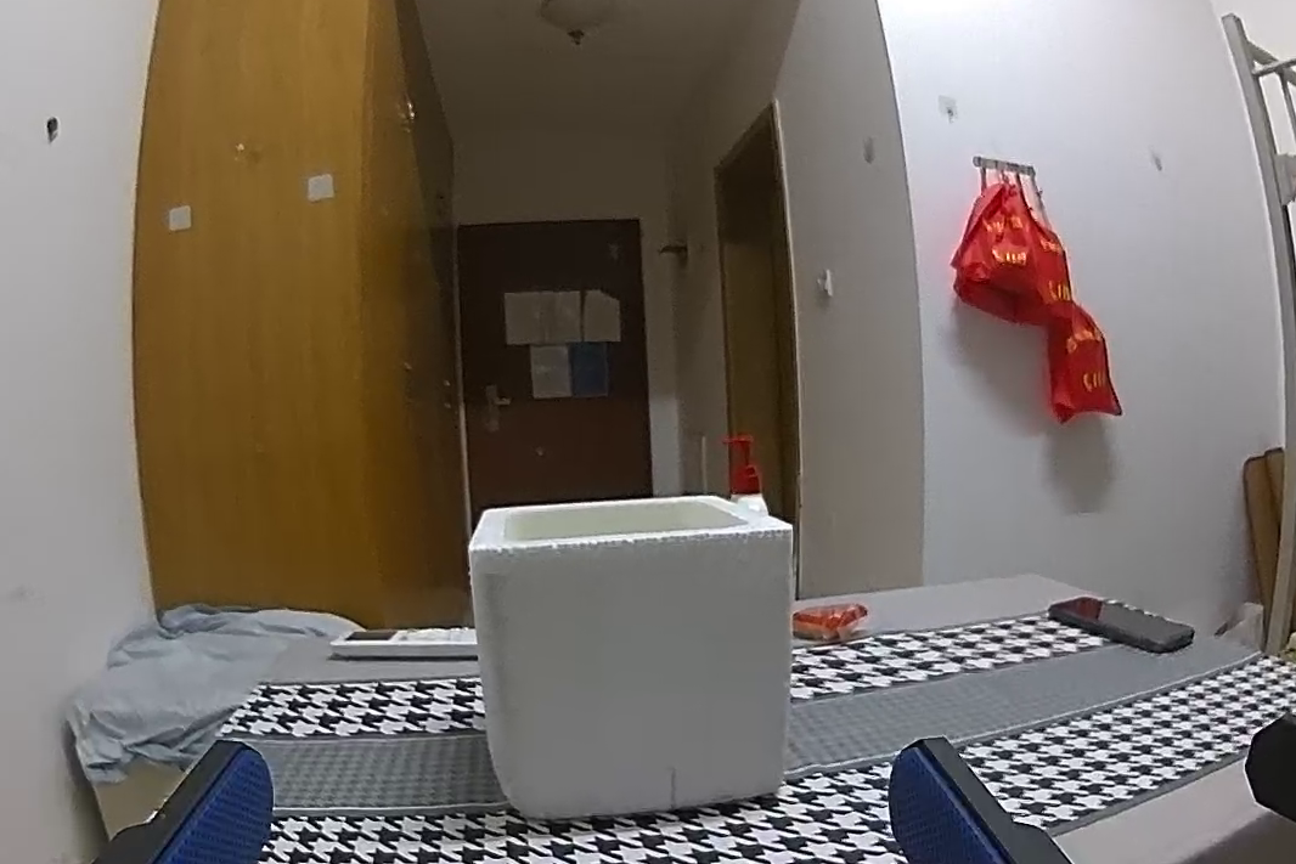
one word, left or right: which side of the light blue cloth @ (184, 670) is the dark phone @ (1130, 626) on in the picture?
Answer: Right
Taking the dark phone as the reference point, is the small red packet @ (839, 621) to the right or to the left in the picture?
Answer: Left
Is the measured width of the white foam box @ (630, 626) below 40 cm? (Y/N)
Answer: Y
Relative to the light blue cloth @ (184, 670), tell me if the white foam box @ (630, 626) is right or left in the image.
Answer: Right
